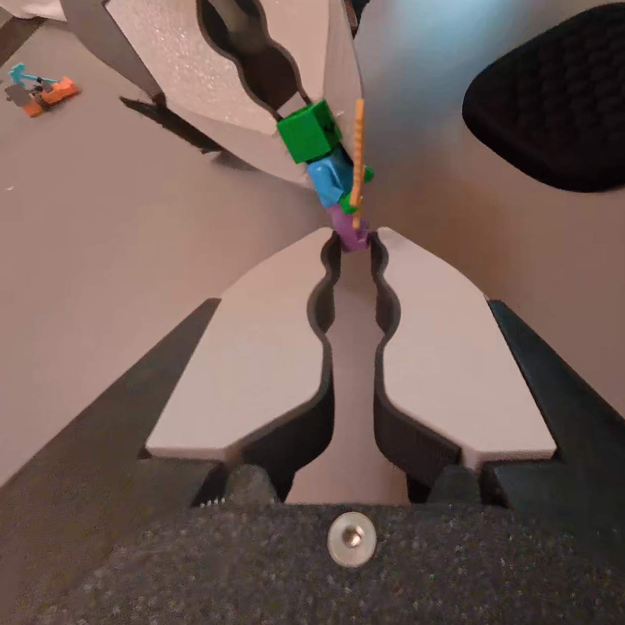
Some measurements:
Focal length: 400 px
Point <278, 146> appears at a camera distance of 11.5 centimeters.
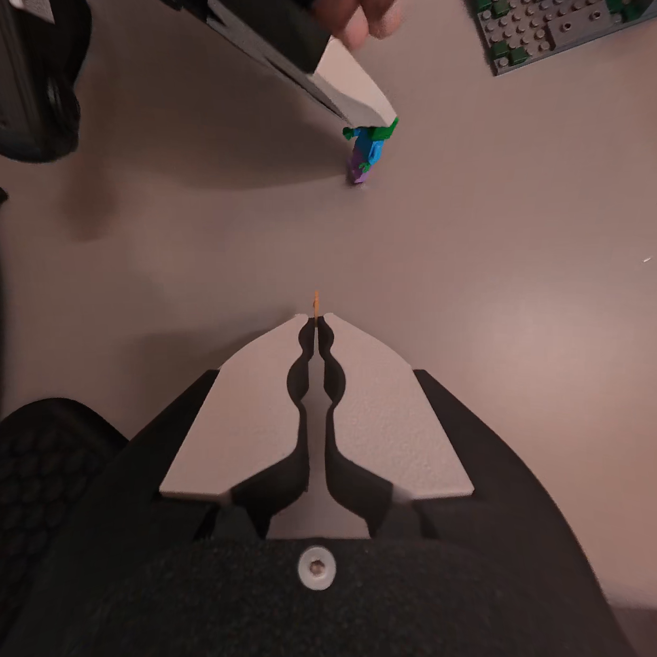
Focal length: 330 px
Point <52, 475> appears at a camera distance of 19.7 centimeters.
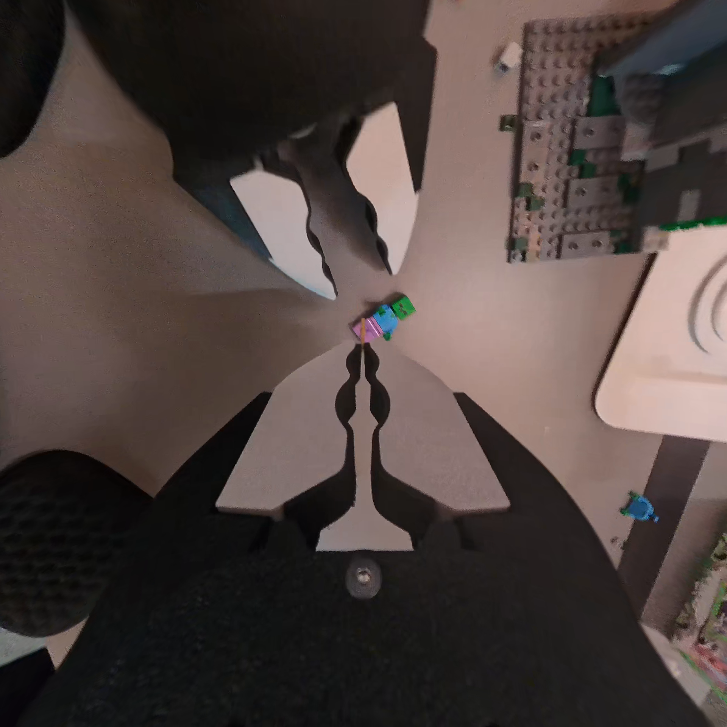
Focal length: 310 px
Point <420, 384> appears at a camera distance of 10.0 centimeters.
